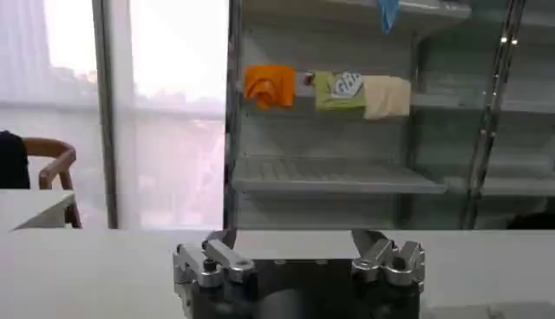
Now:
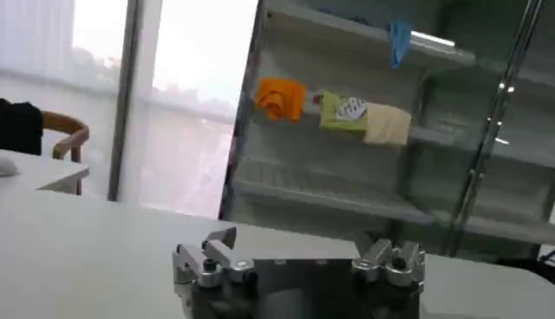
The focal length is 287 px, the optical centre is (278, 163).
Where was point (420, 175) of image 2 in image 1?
[426, 144]
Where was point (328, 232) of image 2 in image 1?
[339, 216]
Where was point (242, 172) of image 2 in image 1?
[241, 169]
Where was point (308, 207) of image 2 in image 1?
[315, 194]
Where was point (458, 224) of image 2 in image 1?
[474, 188]
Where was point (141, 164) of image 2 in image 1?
[138, 175]
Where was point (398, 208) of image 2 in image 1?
[409, 182]
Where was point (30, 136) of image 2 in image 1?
[15, 166]
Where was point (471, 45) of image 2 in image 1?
out of view
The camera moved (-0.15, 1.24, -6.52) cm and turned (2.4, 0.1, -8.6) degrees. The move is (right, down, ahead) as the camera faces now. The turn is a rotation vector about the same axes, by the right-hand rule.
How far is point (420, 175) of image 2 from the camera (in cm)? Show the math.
In image 1: (426, 144)
Lens distortion: small
Without the rotation = (426, 144) rotated by (-2.4, -0.1, 8.6) degrees = (426, 178)
Parallax in x = 426 − 420 = 6 px, too small to triangulate
Depth by eye ≈ 145.4 cm
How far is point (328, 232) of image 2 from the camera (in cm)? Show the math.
In image 1: (339, 216)
Lens distortion: small
Without the rotation = (339, 216) rotated by (-2.4, -0.1, 8.6) degrees = (329, 237)
Parallax in y = 237 − 232 = 5 px, too small to triangulate
Depth by eye ≈ 161.5 cm
